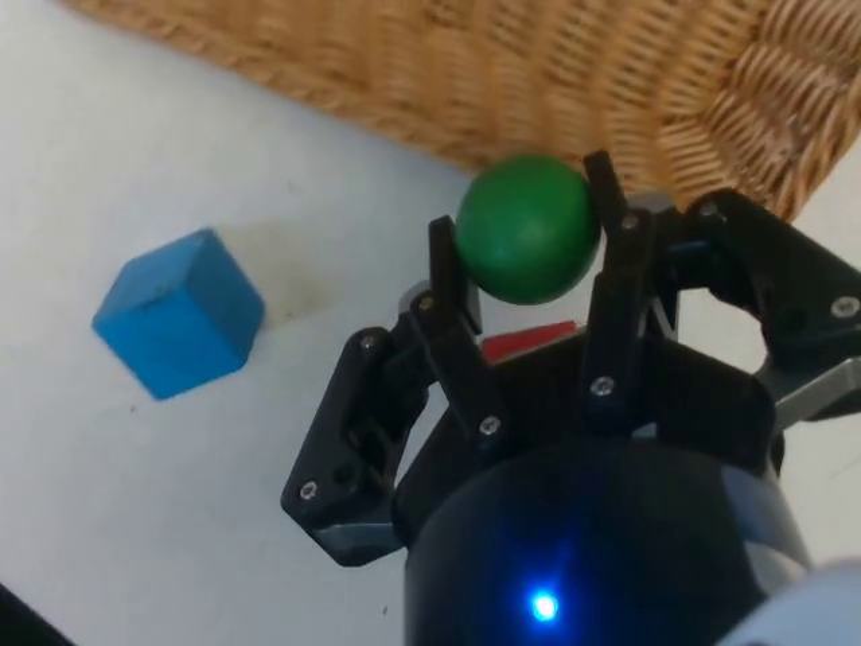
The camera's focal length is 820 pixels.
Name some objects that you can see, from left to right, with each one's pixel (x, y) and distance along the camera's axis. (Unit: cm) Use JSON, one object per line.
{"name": "blue cube", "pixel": [182, 315], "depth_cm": 35.1}
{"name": "red block", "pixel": [497, 349], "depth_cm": 41.2}
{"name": "wicker basket", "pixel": [688, 98], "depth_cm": 32.7}

